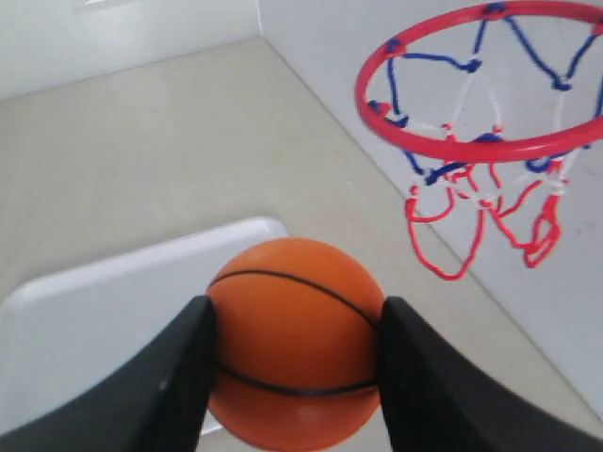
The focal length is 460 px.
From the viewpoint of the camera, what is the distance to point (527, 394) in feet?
1.01

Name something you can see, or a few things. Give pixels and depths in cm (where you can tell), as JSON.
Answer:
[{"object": "ring", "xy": [481, 85]}, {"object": "ball", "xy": [295, 341], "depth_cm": 10.9}]

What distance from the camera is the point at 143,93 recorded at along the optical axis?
0.75 metres

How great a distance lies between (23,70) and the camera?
76.2cm

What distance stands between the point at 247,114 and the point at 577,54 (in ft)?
1.59

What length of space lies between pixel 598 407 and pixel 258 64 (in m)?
0.68

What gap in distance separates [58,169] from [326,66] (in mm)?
366

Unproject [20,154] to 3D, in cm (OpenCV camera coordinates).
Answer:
(-37.8, -7.0, 63.4)

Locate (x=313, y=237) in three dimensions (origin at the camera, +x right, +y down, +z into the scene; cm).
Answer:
(1.3, 3.0, 44.5)

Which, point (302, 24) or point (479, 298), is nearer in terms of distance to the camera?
point (479, 298)

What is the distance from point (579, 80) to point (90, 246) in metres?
0.43

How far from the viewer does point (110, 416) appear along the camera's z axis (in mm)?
67

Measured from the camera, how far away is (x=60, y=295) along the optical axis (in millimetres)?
418

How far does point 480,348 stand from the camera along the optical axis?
1.106 feet

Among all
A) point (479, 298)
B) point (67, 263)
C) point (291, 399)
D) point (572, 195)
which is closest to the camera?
point (291, 399)

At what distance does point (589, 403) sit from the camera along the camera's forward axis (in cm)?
30.1

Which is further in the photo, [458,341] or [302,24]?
[302,24]

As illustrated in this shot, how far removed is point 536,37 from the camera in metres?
0.24
